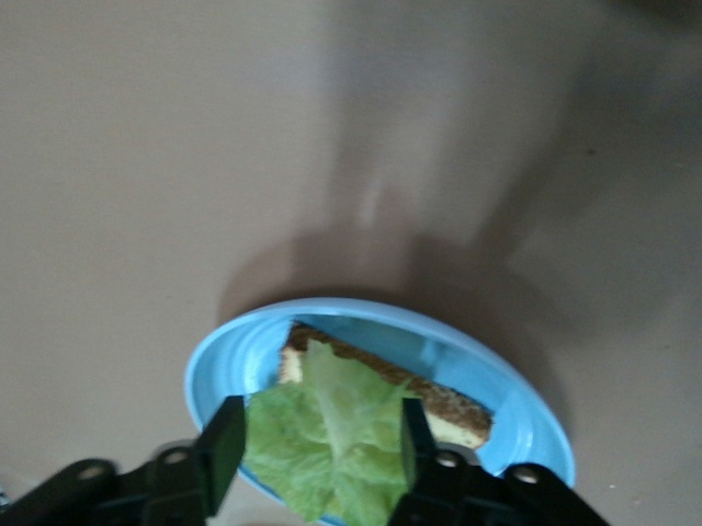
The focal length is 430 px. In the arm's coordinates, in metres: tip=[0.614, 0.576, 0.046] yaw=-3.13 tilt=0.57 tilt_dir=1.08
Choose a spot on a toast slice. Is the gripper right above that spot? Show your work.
Toast slice: at (459, 421)
Spot straight below the gripper: (346, 366)
Offset right in the image ~ 0.052 m
Offset up in the image ~ -0.029 m
Image right, in the arm's axes = (cos(yaw), sin(yaw)) = (cos(-3.13), sin(-3.13)) = (-1.000, -0.012)
Image up, in the arm's axes = (-sin(yaw), cos(yaw)) = (0.012, -1.000)
Move = offset right * image right + offset up * image up = 0.052 * (-1.000, -0.012) + (-0.029) * (0.012, -1.000) = (-0.052, 0.028) m
Target = tip + move = (0.614, 0.576) + (-0.052, 0.028) = (0.562, 0.604) m
Distance to move = sqrt((-0.052)**2 + 0.028**2) = 0.059 m
Lined up (within 0.02 m)? 0.059 >= 0.02, so no
